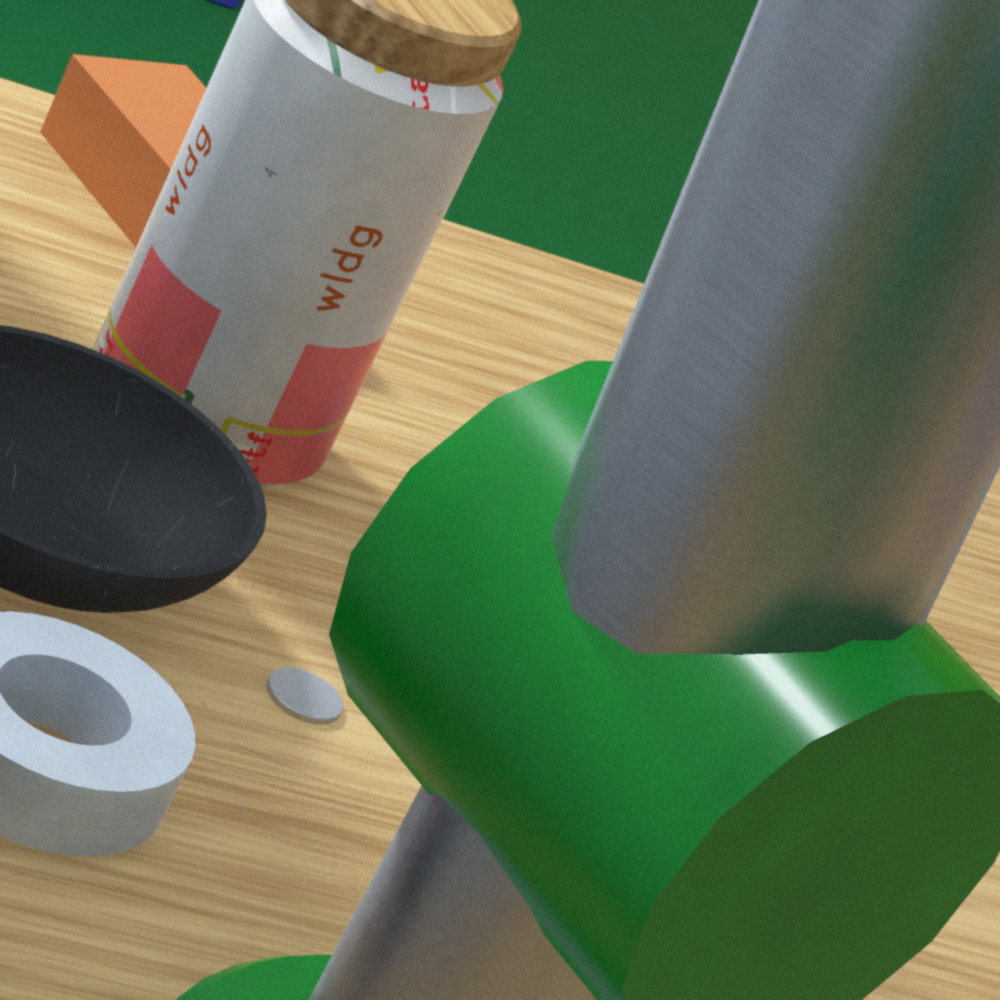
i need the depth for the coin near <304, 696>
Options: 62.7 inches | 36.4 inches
36.4 inches
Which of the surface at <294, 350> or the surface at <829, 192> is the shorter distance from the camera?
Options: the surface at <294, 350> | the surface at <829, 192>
the surface at <829, 192>
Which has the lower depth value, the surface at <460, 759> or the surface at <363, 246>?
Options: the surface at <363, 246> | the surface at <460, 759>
the surface at <460, 759>
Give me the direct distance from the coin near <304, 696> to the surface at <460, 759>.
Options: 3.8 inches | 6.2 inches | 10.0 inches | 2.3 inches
10.0 inches
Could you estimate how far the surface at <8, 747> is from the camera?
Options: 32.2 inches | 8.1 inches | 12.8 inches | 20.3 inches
32.2 inches
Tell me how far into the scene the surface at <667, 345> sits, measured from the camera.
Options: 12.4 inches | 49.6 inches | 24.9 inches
24.9 inches
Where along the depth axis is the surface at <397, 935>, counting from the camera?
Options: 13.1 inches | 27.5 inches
27.5 inches
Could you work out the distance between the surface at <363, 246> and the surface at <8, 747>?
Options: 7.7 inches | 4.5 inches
7.7 inches
